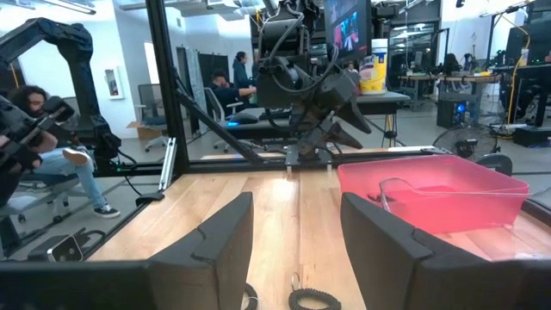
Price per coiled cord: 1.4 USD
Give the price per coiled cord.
1.4 USD
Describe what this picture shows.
A gripper's two dark fingers reach over a wooden tabletop with black coiled items and a pink bin on it, with robot arms and people in a busy workspace beyond.
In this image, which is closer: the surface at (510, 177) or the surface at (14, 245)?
surface at (510, 177)
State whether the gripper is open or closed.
The gripper is open.
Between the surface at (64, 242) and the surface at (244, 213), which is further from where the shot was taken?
surface at (64, 242)
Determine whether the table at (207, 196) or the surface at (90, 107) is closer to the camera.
table at (207, 196)
